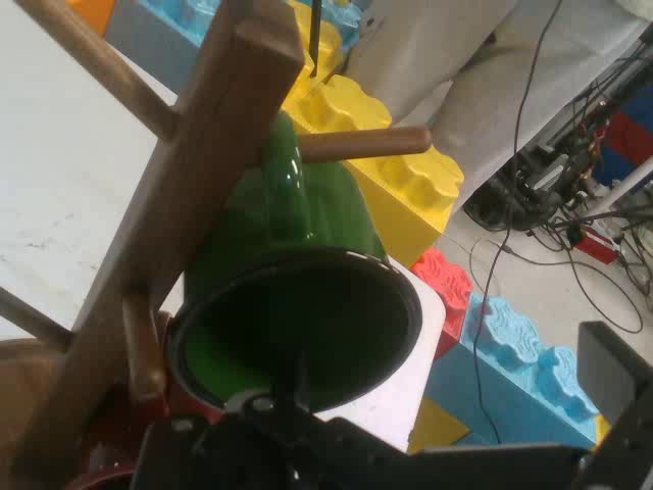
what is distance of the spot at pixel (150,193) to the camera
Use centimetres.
20.3
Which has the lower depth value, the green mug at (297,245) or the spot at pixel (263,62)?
spot at pixel (263,62)
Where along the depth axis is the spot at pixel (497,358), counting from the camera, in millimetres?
1078
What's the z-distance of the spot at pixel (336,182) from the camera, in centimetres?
23.6
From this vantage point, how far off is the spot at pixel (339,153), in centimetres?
20.5
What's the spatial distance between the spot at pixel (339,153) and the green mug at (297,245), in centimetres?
3.4
